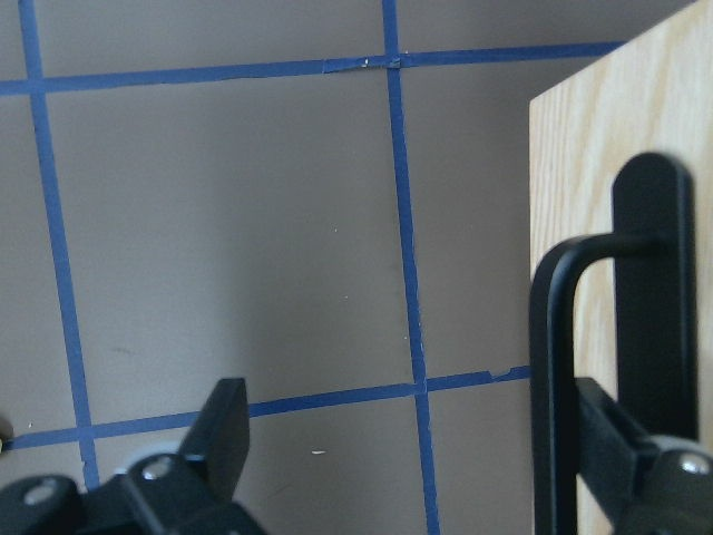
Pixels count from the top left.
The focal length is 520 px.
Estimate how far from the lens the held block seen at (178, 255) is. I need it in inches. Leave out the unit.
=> Not in frame
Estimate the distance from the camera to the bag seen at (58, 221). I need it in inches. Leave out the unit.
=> Not visible
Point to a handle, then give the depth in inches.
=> (552, 369), 5.3 inches
